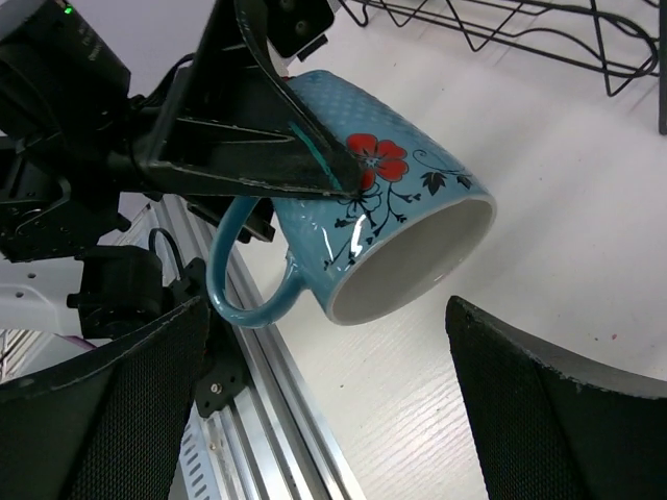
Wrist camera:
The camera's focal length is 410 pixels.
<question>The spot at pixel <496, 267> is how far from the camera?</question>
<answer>0.311m</answer>
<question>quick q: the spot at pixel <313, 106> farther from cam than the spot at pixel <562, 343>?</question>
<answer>no</answer>
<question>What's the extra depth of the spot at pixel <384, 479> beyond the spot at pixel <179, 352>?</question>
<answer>0.178m</answer>
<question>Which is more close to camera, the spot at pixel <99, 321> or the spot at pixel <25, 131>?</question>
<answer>the spot at pixel <25, 131></answer>
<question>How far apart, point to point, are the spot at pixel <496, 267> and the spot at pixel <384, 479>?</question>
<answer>0.179m</answer>
